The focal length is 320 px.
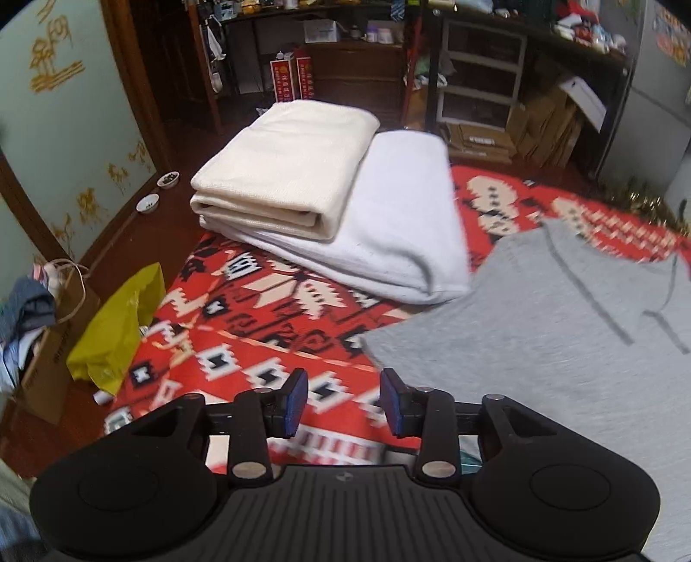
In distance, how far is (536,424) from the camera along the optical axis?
0.077 meters

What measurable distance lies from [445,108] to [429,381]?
1.866 metres

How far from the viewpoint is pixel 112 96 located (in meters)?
0.908

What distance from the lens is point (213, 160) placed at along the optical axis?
0.281 m

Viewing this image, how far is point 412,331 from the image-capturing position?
0.256 meters

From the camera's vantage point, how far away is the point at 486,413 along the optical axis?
88 mm

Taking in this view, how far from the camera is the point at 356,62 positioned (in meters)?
1.317

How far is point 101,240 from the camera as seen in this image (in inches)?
42.85

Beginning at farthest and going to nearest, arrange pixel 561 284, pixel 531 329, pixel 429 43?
pixel 429 43, pixel 561 284, pixel 531 329

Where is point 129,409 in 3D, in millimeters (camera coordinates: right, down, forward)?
(-185, 92, 219)

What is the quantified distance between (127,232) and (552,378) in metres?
1.530

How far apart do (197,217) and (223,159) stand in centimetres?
102.7

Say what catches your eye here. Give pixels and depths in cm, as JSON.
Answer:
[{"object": "grey shirt", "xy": [562, 346], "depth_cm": 23.9}]

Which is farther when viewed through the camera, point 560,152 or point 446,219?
point 560,152

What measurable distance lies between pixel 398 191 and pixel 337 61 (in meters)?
1.529

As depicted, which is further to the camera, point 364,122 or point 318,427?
point 364,122

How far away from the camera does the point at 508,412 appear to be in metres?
0.088

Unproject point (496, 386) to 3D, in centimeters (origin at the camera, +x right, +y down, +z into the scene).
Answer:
(11.5, 6.5, 22.2)
